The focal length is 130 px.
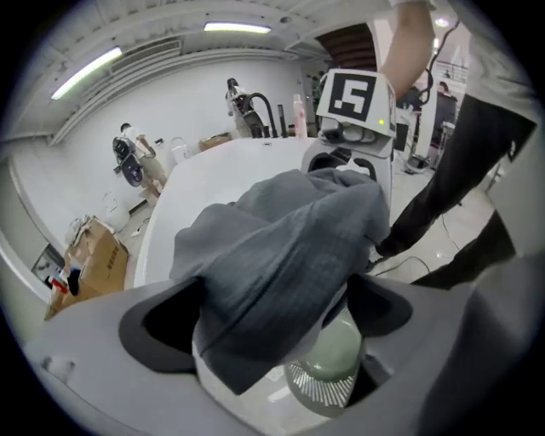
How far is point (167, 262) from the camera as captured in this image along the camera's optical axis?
0.200 metres

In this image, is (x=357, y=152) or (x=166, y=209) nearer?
(x=357, y=152)

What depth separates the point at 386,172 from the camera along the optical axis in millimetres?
118

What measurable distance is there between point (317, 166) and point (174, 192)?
0.579 m

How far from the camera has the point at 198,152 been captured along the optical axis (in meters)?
2.579

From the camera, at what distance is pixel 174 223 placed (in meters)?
0.317

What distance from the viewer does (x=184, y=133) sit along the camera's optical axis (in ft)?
7.223

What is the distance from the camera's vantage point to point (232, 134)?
8.096 feet

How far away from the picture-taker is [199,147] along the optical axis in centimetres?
253.9

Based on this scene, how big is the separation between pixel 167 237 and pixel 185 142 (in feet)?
9.957

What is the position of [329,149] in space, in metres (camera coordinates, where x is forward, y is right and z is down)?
(0.167, 0.079, -0.098)

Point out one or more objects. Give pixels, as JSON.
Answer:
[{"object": "slatted wall", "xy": [328, 375]}]

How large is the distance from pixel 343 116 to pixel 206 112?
11.551 ft

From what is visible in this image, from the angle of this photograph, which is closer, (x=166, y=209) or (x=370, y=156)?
(x=370, y=156)

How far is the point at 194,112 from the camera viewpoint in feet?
6.917

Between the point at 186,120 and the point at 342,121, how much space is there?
3474 millimetres

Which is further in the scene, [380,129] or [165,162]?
[165,162]

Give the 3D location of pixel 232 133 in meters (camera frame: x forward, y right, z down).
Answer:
(2.491, -0.970, -1.858)
